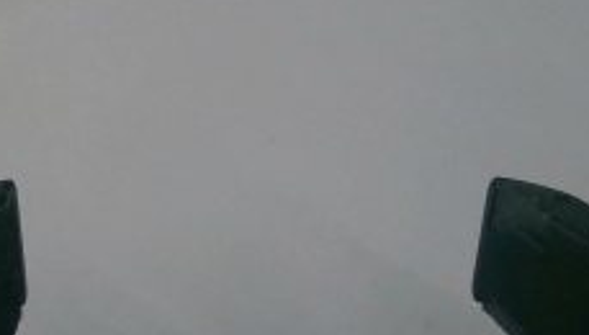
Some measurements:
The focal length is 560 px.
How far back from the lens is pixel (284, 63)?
0.240 meters
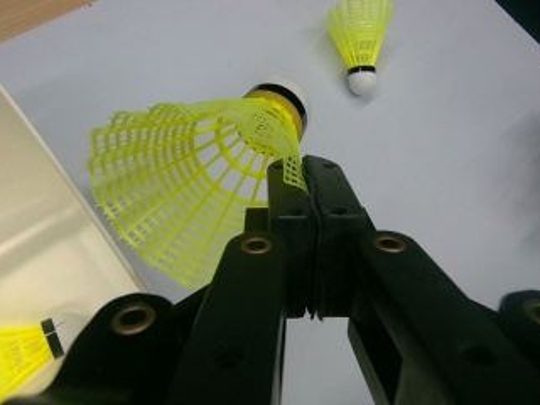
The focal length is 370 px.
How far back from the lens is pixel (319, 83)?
0.359 meters
